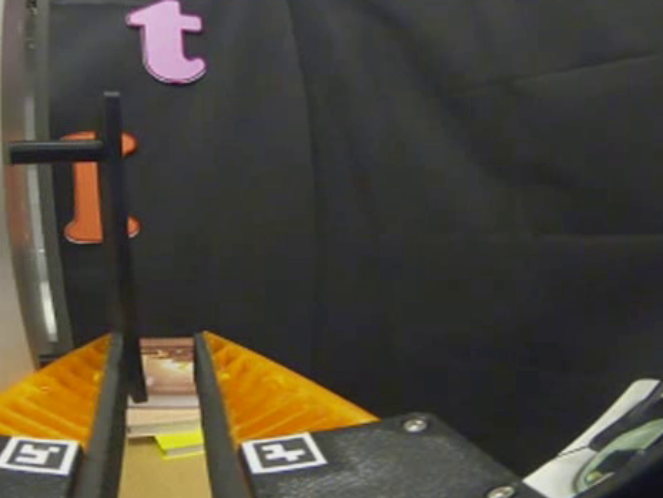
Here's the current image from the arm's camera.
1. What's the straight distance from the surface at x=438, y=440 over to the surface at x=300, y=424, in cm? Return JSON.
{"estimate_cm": 3.3}
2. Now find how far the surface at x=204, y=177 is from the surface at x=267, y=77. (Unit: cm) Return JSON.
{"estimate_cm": 33.2}
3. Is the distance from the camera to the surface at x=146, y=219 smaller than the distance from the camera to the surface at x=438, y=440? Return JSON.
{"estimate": false}
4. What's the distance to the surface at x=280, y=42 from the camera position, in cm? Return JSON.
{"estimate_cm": 104.4}
